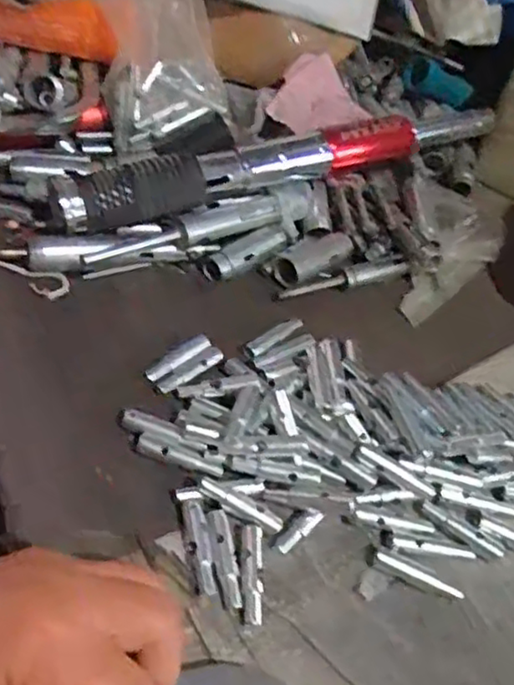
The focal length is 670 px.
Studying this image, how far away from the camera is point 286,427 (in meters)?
0.40

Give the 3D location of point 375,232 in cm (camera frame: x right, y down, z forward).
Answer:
(9.8, -9.1, 55.0)

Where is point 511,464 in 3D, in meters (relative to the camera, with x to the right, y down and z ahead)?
(0.162, 0.077, 0.429)

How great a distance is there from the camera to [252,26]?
1.861 ft

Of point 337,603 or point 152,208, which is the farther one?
point 152,208

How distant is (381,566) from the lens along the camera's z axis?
0.38m

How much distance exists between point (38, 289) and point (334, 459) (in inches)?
9.09

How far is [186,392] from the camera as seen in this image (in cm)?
42.1

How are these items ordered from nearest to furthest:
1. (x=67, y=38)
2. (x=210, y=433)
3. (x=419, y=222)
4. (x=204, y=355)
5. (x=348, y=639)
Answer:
(x=348, y=639)
(x=210, y=433)
(x=204, y=355)
(x=67, y=38)
(x=419, y=222)

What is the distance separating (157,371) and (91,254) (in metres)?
0.10

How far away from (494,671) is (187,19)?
0.50 metres

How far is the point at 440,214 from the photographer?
0.57 meters

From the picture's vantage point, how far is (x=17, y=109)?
1.597 feet

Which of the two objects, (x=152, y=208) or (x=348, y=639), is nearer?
(x=348, y=639)

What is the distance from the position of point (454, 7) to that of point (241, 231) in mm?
289

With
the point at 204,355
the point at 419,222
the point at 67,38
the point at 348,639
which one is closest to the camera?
the point at 348,639

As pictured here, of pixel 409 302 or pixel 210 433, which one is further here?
pixel 409 302

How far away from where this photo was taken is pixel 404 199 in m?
0.58

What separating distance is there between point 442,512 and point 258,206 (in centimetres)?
25.7

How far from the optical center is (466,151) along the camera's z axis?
0.65 meters

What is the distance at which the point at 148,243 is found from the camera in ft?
1.56

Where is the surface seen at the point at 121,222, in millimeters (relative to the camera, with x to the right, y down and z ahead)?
(-96, -85, 474)

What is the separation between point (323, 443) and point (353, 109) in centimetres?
32.3
